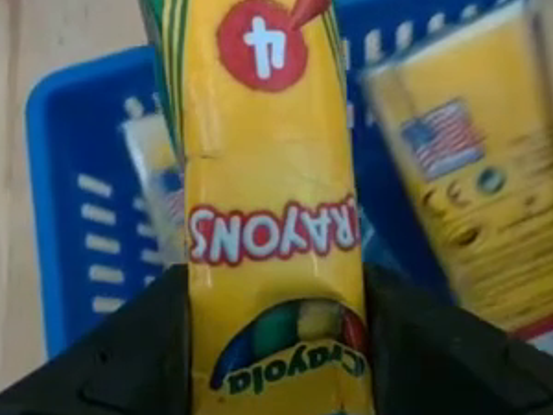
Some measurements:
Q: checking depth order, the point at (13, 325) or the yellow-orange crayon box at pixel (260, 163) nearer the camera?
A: The yellow-orange crayon box at pixel (260, 163), it seems.
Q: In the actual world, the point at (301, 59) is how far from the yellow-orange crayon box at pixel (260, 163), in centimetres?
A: Around 1.7 centimetres, point to point.
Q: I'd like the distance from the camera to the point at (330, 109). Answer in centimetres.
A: It's 9.5 centimetres away.
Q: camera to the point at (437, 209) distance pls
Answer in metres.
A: Looks like 0.123 metres.
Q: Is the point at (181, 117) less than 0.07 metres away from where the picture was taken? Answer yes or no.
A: no
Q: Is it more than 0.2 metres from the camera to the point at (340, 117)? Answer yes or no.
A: no
